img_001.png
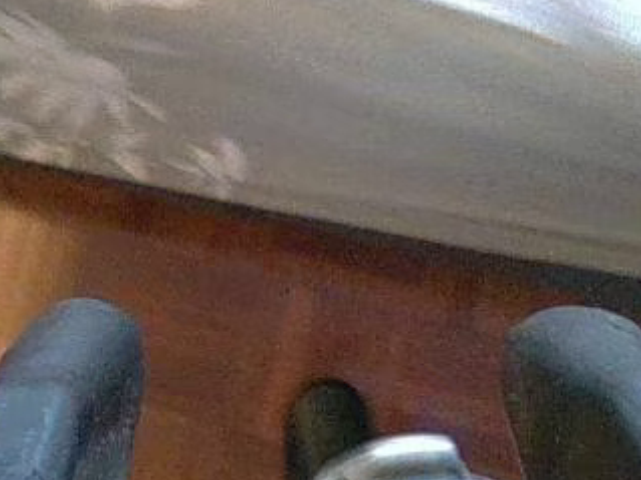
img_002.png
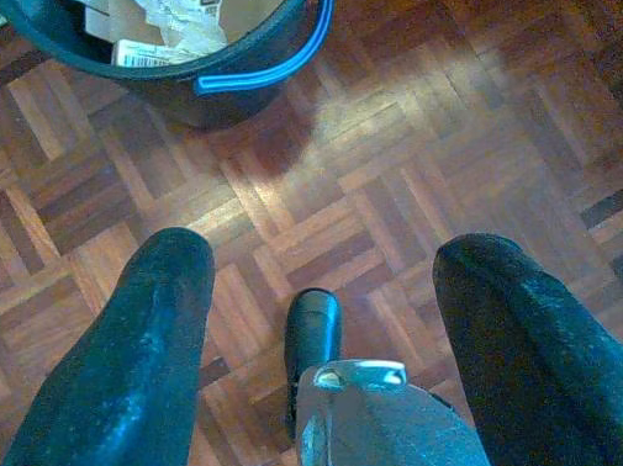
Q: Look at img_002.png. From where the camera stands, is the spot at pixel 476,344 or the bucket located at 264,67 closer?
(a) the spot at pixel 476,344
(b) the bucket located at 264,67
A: (a)
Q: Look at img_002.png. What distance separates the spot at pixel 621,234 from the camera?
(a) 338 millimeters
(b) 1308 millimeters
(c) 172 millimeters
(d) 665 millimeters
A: (d)
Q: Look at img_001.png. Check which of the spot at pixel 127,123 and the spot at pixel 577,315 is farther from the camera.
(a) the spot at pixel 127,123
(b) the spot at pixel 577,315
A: (a)
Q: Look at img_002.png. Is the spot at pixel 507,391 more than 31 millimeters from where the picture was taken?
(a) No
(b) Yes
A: (b)
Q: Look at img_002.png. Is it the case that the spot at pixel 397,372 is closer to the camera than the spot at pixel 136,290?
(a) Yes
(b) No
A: (b)
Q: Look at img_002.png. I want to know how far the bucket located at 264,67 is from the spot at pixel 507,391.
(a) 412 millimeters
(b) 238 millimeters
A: (a)
